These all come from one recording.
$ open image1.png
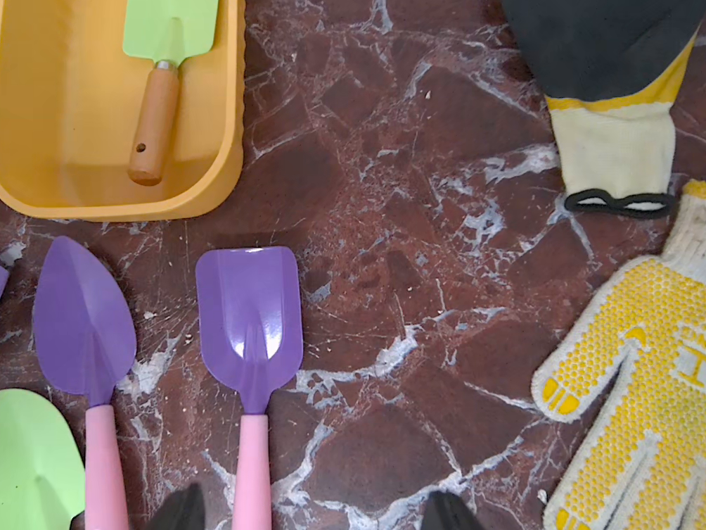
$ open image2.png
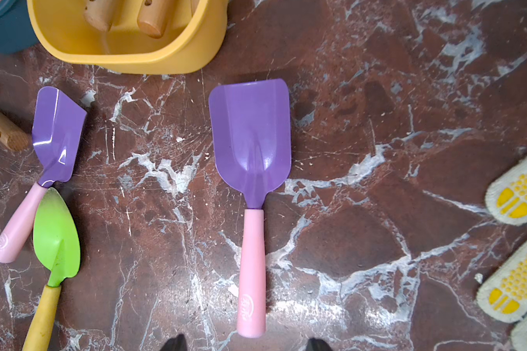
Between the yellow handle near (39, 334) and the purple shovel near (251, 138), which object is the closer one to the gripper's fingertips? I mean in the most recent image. the purple shovel
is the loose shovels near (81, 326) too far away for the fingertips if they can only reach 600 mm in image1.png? no
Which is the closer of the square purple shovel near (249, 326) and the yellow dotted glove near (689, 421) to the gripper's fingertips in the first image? the square purple shovel
